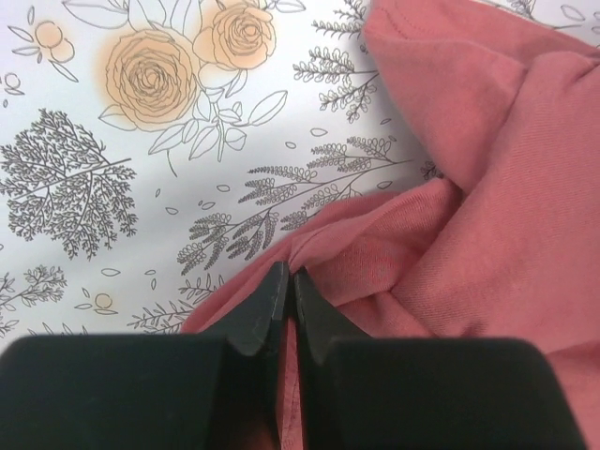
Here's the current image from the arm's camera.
Question: Could you tell me how far apart the point at x=37, y=46 and the point at x=273, y=278 really are? Report lengths in mm. Use a full sentence.
Answer: Measured in 3D, the distance from the point at x=37, y=46 to the point at x=273, y=278 is 136 millimetres.

Question: What is the range offset of the point at x=37, y=46 behind the point at x=473, y=301? Report lengths in mm. Use a full sentence.
Answer: The range offset of the point at x=37, y=46 beyond the point at x=473, y=301 is 22 millimetres.

Question: what is distance of the point at x=273, y=278 to the camera
Report lengths in mm. Use a full sentence.
Answer: The depth of the point at x=273, y=278 is 122 millimetres.

Question: Looking at this photo, what's the depth of the point at x=495, y=172? Report lengths in mm. Use a full sentence.
Answer: The range from the camera to the point at x=495, y=172 is 125 millimetres.

Question: What distance is the point at x=246, y=240 from the camera at? Report lengths in mm. Use a full sentence.
Answer: Relative to the camera, the point at x=246, y=240 sits at a depth of 164 millimetres.

